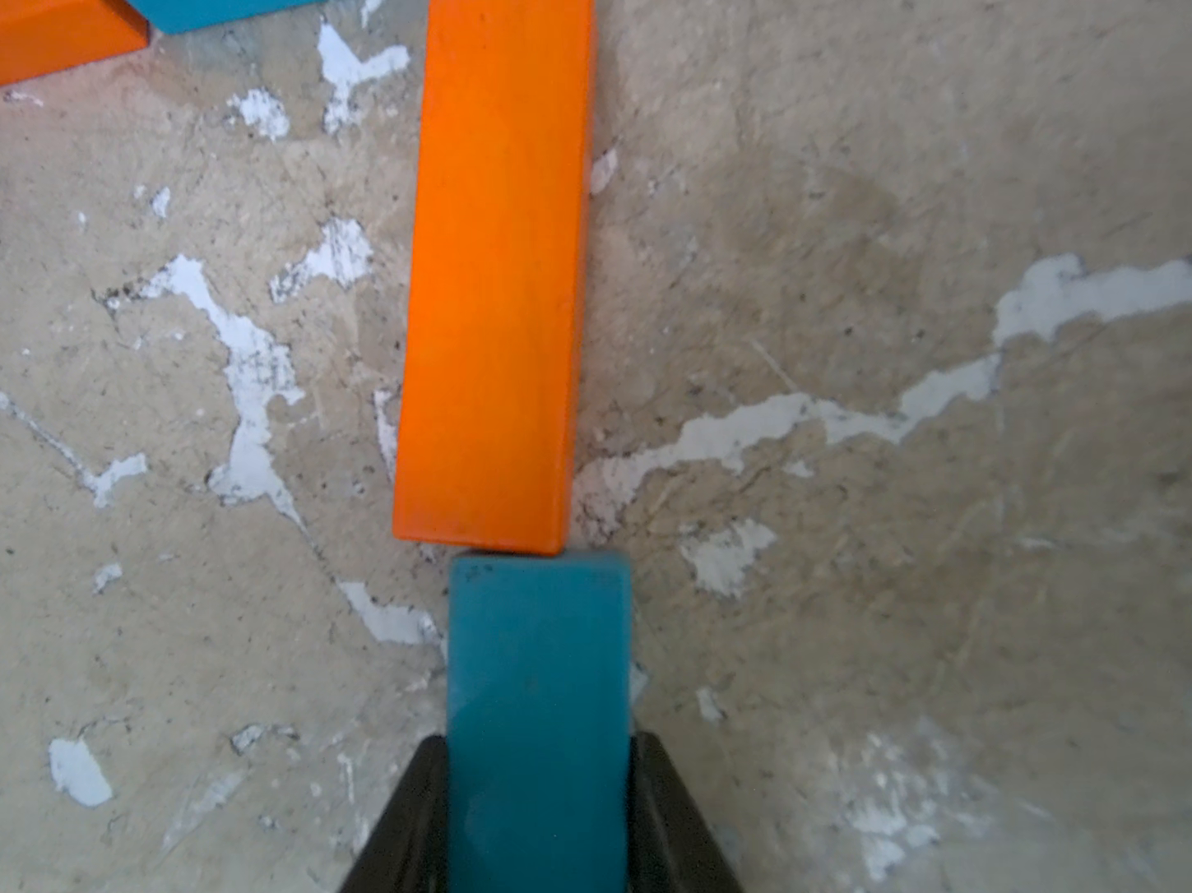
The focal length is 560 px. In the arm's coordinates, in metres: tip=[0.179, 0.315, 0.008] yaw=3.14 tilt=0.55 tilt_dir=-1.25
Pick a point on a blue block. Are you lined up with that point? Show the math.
Blue block: at (539, 659)
Going straight down, the gripper lands at: (536, 768)
Error right in the image: about 0.002 m
Error up in the image: about 0.019 m
Image right, in the arm's axes = (cos(yaw), sin(yaw)) = (cos(3.14), sin(3.14)) = (-1.000, 0.002)
Image up, in the arm's axes = (-sin(yaw), cos(yaw)) = (-0.002, -1.000)
Move = error right * image right + error up * image up = 0.002 * (-1.000, 0.002) + 0.019 * (-0.002, -1.000) = (-0.002, -0.019) m
Goal = tip + move = (0.179, 0.315) + (-0.002, -0.019) = (0.177, 0.296) m
Distance to move = sqrt((-0.002)^2 + (-0.019)^2) = 0.019 m
Lined up (within 0.02 m)? 0.019 < 0.02, so yes
